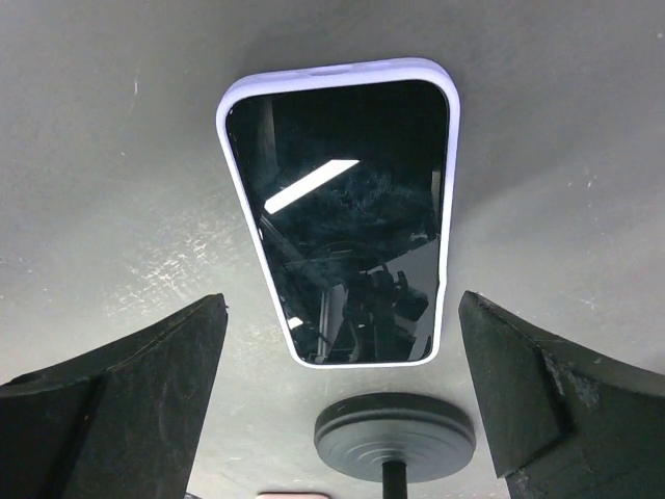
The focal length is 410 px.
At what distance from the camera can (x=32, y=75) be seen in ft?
0.44

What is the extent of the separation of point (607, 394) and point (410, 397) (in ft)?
0.66

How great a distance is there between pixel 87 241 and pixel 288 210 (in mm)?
101

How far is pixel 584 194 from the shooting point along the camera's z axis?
0.15 metres

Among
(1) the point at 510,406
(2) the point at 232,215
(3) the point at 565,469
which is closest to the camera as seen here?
(3) the point at 565,469

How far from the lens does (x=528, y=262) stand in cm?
17.6

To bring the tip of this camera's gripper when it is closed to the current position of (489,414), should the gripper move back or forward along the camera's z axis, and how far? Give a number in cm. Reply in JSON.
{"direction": "back", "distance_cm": 3.1}

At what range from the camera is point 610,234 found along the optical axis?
16.3cm

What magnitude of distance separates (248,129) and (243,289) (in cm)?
9.2

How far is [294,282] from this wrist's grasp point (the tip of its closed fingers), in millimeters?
34

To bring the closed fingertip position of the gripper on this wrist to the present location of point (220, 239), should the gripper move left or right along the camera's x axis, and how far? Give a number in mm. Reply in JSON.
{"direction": "left", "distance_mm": 52}

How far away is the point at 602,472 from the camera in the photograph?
0.225 ft

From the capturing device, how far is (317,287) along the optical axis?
177 millimetres

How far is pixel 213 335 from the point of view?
0.444 feet

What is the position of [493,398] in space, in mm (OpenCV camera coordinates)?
(44, 42, 114)

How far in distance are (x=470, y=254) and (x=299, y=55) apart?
0.10 meters

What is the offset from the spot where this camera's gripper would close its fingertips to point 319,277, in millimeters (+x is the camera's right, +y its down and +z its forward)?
(-9, -8, 23)

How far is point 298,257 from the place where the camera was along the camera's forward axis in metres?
0.17

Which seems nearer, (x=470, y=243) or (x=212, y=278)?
(x=470, y=243)

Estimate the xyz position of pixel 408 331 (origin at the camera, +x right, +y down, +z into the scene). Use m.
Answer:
(0.034, 0.039, 0.194)

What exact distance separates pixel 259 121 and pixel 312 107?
17mm

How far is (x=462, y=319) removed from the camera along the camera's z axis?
0.14 metres

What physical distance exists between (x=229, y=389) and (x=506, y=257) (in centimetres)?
19.1

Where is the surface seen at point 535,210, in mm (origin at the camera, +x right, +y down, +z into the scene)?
(77, -15, 157)

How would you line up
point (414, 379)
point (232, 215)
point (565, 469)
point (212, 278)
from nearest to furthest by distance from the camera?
point (565, 469), point (232, 215), point (212, 278), point (414, 379)

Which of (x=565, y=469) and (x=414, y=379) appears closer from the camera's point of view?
(x=565, y=469)

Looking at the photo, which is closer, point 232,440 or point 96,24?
point 96,24
